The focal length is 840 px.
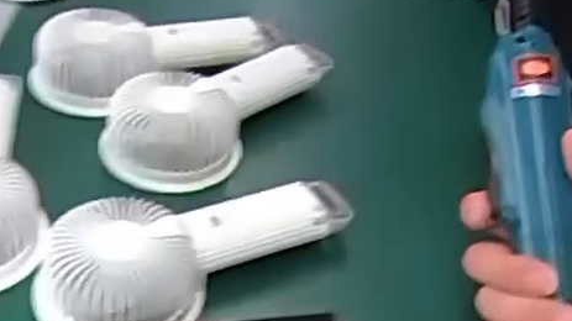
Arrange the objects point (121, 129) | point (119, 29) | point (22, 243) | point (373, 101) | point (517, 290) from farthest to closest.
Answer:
point (373, 101) > point (119, 29) > point (121, 129) > point (22, 243) > point (517, 290)

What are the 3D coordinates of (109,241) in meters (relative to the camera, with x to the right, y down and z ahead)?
(-0.093, 0.042, 0.436)

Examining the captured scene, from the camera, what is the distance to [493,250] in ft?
1.385

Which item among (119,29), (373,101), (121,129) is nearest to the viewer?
(121,129)

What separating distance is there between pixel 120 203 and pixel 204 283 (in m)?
0.064

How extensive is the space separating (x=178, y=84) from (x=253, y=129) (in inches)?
2.51

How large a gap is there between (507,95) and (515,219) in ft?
0.212

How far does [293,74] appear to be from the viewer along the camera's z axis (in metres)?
0.600

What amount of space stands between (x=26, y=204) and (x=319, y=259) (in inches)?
6.80

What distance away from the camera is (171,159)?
0.536m

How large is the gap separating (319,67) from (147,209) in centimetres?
20.9

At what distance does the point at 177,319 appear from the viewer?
1.443ft

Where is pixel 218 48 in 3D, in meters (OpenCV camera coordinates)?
(-0.050, -0.081, 0.624)

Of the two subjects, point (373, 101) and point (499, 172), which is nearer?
point (499, 172)

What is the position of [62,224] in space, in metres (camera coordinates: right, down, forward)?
(-0.122, 0.034, 0.450)

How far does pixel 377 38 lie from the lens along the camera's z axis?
70.0cm

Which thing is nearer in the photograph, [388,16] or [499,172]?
[499,172]

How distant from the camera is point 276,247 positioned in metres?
0.476

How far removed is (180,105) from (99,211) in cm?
10.9

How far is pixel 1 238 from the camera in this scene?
44.7cm

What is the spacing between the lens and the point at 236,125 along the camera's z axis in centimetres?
56.6

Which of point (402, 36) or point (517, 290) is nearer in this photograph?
point (517, 290)

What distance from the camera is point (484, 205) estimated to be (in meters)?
0.430
